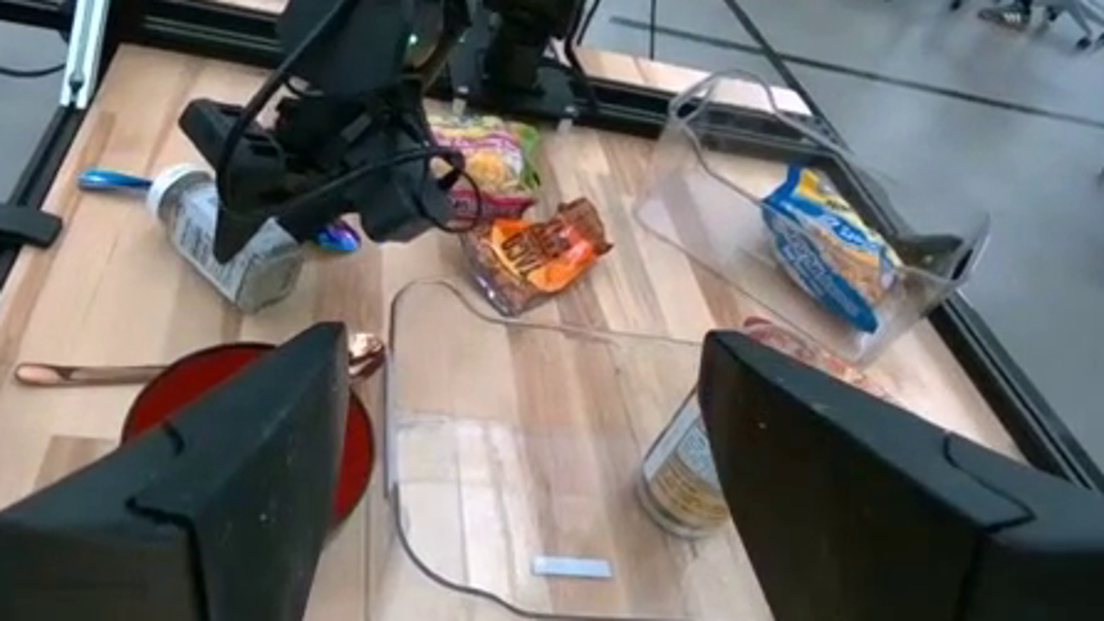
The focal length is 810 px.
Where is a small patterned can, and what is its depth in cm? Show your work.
Position in the image: (681, 491)
Endpoints: (663, 431), (694, 538)
Span in pixels = √((694 - 663)² + (538 - 431)²) = 111 px
Real span ≈ 6.7 cm
Distance from the camera = focal length · real span / span in pixels = 810 · 6.7 / 111 = 48.9 cm
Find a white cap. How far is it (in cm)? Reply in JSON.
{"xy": [174, 174], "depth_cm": 52.3}
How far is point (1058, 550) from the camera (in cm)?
5.2
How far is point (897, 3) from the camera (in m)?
4.555
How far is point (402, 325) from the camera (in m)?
0.542
